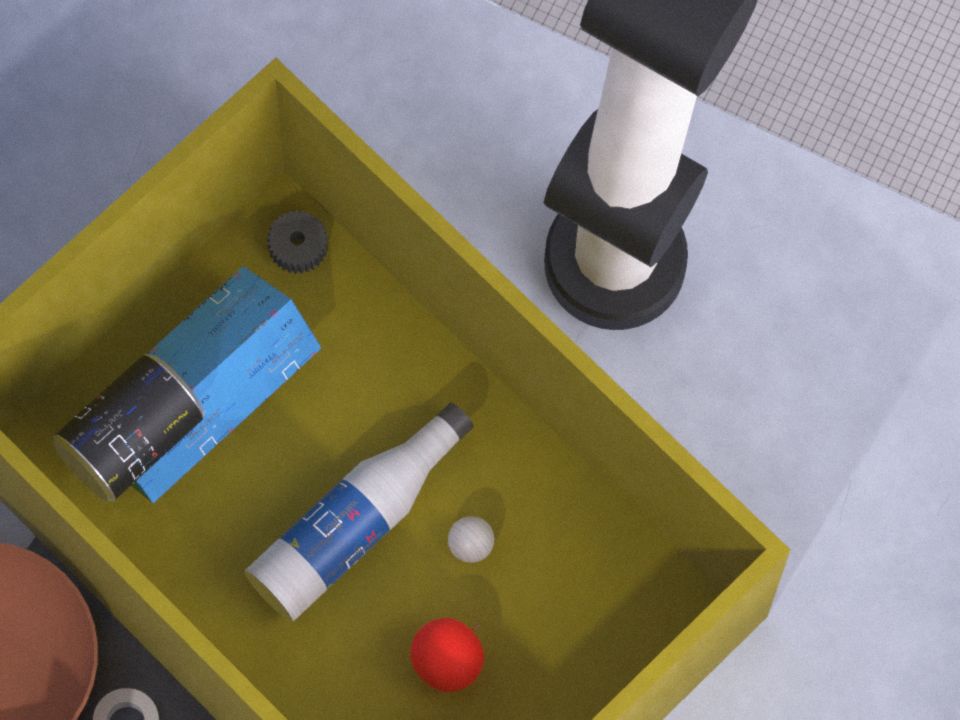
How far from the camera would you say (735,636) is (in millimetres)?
3222

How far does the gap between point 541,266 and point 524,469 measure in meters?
0.189

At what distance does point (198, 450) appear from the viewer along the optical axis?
327.8cm

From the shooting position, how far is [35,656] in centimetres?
326.6

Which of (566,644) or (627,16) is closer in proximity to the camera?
(627,16)

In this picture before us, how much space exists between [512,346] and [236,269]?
290 mm

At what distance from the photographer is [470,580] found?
329.5 cm

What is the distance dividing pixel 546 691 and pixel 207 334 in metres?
0.422

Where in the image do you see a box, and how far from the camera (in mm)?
(229, 365), 3260 mm

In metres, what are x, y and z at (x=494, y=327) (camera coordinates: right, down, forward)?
(0.012, -0.028, 3.238)

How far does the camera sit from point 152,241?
3.273 metres

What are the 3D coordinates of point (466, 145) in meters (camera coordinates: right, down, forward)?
(-0.012, -0.192, 3.423)

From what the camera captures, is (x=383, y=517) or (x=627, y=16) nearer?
(x=627, y=16)

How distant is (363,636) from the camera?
10.754 feet

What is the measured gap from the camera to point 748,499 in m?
3.324

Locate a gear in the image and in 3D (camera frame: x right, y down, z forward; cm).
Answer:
(293, 231), at (-16.4, -11.3, 337.1)

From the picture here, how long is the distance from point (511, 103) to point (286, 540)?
469 millimetres

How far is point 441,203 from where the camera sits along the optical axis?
3405 mm
